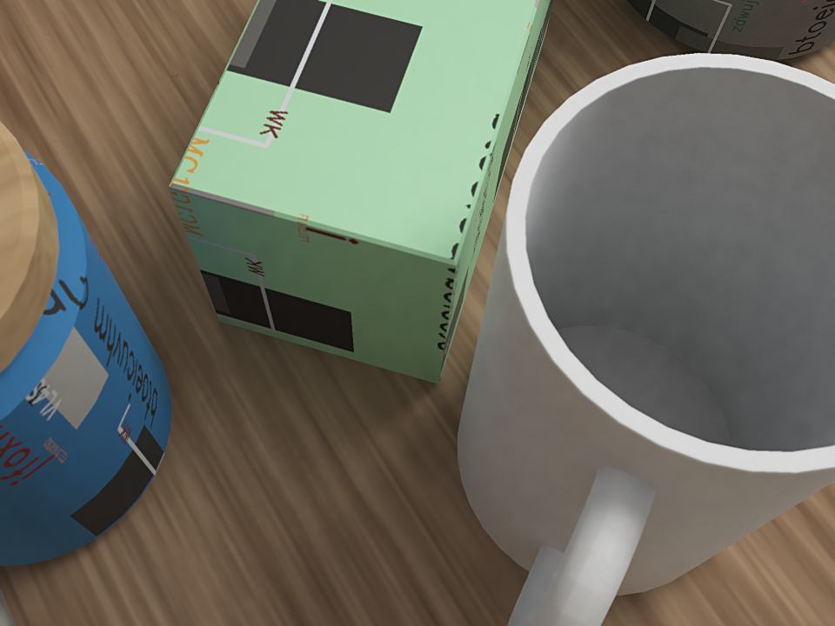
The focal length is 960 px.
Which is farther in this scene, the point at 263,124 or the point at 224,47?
the point at 224,47

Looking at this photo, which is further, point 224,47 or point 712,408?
point 224,47

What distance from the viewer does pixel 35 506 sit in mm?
202

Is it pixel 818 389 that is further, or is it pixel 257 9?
pixel 257 9

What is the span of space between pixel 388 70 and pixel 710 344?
10.8 cm

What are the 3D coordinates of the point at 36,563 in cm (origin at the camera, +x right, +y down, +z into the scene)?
(-9.5, 6.3, 24.1)

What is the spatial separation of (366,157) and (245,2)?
0.14 meters

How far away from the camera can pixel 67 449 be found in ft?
0.64

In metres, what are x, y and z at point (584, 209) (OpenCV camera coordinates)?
(0.036, -0.022, 0.206)

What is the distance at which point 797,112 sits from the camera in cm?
17.3

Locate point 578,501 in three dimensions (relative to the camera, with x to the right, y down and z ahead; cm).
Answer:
(3.0, 3.5, 17.8)

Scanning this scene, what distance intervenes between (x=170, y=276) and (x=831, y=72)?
220 millimetres

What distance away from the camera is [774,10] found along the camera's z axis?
0.941ft

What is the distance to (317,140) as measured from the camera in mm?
211

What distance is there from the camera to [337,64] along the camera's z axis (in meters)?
0.22

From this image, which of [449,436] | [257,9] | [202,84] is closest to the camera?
[257,9]

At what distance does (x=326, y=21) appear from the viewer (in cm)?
22.5

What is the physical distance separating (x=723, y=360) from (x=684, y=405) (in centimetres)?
1.9

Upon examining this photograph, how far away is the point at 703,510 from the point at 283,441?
12.7 cm

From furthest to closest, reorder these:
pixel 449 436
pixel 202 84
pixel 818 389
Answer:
pixel 202 84, pixel 449 436, pixel 818 389

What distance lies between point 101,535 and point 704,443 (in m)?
0.17

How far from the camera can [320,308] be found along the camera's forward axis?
0.24m

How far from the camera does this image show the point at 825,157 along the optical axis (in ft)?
0.58
